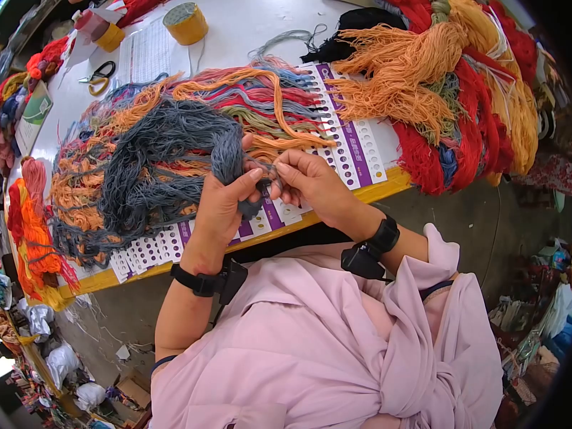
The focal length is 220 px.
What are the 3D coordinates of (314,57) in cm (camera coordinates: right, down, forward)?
(6.3, -30.1, 34.3)

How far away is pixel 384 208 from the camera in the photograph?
101.8 cm

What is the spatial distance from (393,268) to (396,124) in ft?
0.804

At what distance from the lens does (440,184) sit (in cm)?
33.3

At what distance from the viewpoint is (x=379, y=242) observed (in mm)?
281

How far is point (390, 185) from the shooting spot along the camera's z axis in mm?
357

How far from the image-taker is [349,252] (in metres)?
0.290

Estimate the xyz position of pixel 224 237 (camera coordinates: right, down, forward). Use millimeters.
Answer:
(-84, 32, 292)

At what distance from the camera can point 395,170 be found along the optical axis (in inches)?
14.07

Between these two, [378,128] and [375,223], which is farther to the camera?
[378,128]

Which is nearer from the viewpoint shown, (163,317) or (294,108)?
(163,317)

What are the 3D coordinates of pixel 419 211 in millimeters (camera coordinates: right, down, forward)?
(705, -18, 1001)

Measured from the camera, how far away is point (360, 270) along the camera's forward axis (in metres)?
0.287

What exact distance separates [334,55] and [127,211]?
498 millimetres

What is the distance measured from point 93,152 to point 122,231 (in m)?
0.209

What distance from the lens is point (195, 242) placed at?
273mm

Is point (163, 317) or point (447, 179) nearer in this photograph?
point (163, 317)

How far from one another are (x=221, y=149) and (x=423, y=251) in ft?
1.073

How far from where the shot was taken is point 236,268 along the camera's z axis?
0.331m

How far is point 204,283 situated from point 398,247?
0.918ft

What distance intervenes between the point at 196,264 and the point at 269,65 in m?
0.364
